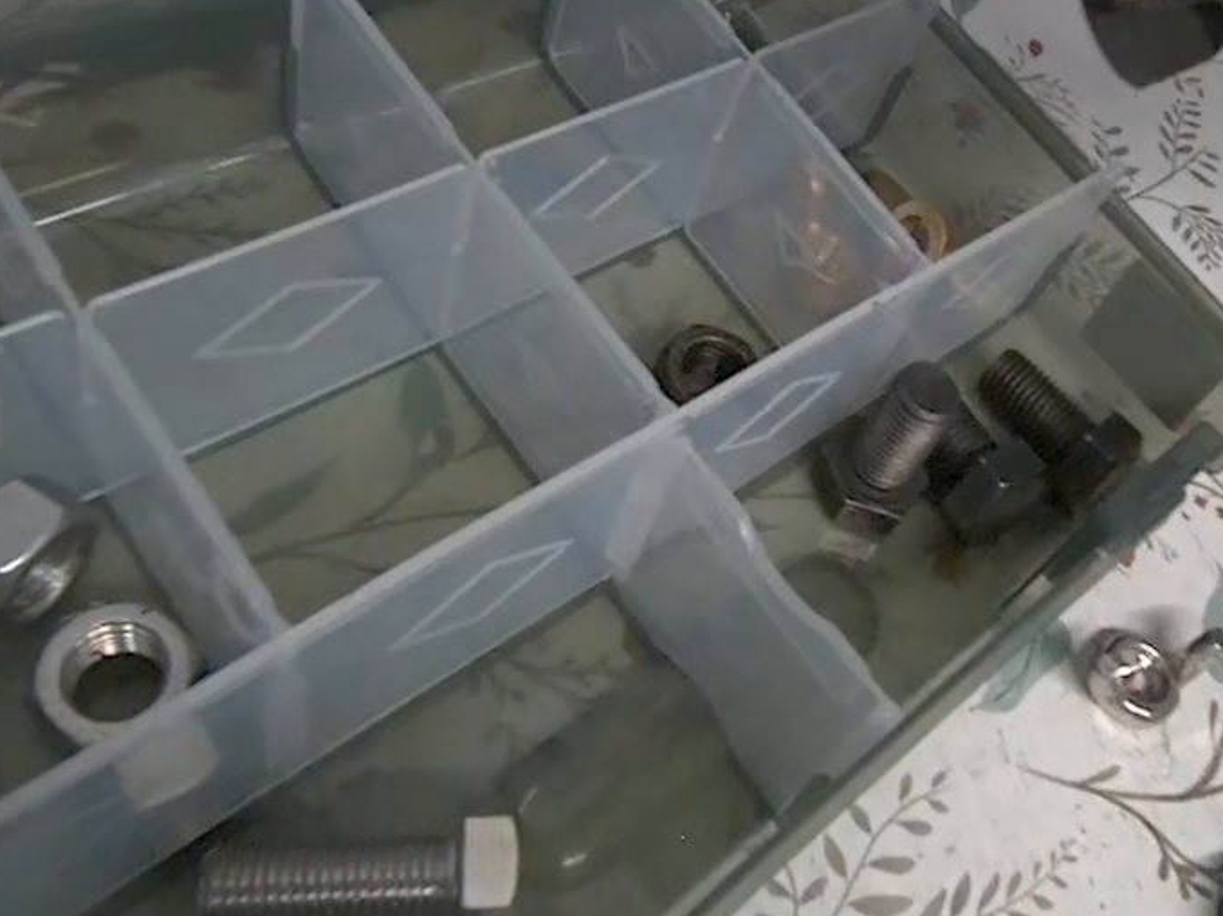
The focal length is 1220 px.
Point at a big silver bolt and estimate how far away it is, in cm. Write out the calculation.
Position in the image: (282, 900)
Edges: (200, 870), (517, 898)
Size in pixels = sqrt((517 - 200)**2 + (898 - 870)**2) = 318 px
Physical size ~ 5.0 cm
Distance = focal length * physical size / size in pixels = 1220 * 5.0 / 318 = 19.2 cm
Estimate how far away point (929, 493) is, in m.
0.293
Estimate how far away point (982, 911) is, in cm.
24.7
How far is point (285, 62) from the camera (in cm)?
26.8
